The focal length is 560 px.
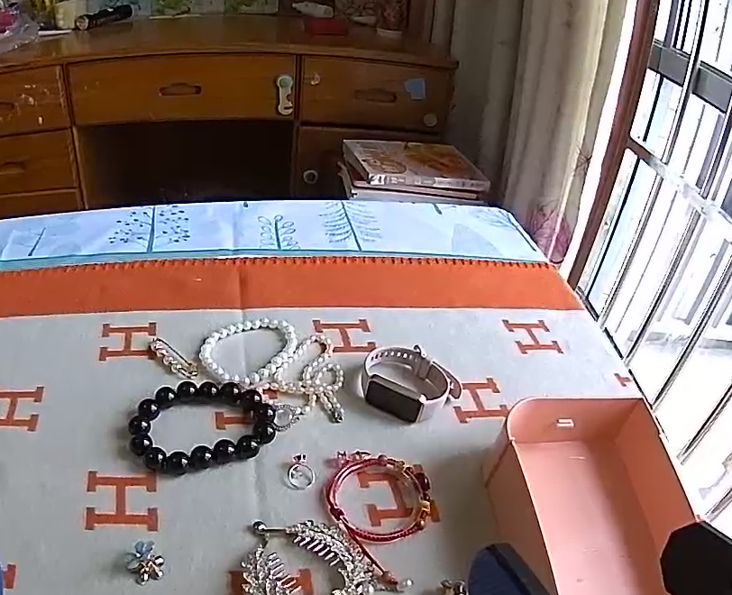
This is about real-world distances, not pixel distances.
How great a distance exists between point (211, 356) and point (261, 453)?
97 millimetres

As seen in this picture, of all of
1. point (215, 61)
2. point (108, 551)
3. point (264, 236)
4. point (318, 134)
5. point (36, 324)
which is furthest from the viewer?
point (318, 134)

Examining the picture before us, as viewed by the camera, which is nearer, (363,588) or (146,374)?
(363,588)

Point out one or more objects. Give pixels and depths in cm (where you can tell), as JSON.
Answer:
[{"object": "black bead bracelet", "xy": [204, 426]}, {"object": "empty pink box", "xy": [587, 499], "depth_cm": 35.5}, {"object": "white smartwatch", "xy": [406, 381], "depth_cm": 42.2}, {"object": "small ring", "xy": [301, 471]}, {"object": "rhinestone hair comb", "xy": [311, 587], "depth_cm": 27.8}, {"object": "red cord bracelet", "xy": [381, 492]}]

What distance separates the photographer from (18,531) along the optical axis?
0.264 m

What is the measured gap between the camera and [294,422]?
0.371m

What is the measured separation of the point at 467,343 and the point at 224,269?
23.0 centimetres

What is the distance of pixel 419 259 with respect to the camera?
0.565m

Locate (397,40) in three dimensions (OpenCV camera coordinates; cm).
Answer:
(10.8, -64.0, 128.3)

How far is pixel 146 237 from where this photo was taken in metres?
0.539

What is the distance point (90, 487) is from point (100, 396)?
0.265ft

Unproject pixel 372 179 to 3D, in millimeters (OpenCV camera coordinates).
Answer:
(18, -207, 969)

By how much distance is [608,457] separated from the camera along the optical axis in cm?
38.8

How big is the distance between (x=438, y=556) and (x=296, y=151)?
1069 mm

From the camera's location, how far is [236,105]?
1.140 meters

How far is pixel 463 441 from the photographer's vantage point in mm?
384

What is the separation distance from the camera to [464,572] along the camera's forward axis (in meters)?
0.301
